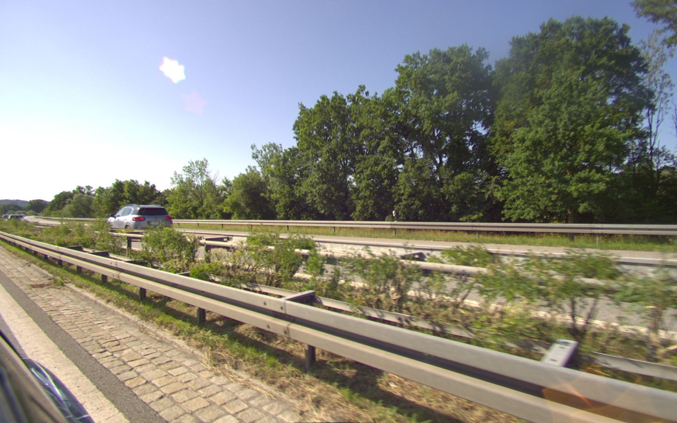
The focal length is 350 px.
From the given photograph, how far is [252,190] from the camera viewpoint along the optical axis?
59330mm

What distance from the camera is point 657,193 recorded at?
33632mm

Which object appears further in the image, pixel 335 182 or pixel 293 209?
pixel 293 209

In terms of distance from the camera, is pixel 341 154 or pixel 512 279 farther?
pixel 341 154

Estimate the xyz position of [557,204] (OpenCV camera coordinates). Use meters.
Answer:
(14.12, -0.35, 22.11)

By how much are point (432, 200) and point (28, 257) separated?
38709mm

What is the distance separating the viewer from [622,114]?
26.9 meters

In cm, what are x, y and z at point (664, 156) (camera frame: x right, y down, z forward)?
(3322, -524, 3528)

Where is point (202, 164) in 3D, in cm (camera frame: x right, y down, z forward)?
(-2966, -1017, 7992)

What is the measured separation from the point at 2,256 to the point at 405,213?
3243 centimetres

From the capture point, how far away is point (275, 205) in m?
55.9

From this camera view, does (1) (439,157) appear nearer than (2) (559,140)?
No

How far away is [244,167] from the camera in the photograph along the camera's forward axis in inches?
2485

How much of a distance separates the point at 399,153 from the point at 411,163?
251cm

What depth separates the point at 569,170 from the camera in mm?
26645

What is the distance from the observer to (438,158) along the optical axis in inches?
1707

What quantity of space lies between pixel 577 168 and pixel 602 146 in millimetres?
3073

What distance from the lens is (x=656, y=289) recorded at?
2.09m

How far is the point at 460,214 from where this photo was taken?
36.7m

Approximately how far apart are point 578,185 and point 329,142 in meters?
31.4

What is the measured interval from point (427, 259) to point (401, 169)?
122 ft

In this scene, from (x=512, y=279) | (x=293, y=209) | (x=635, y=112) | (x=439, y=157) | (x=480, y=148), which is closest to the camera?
(x=512, y=279)

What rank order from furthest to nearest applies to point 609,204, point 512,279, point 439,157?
point 439,157, point 609,204, point 512,279
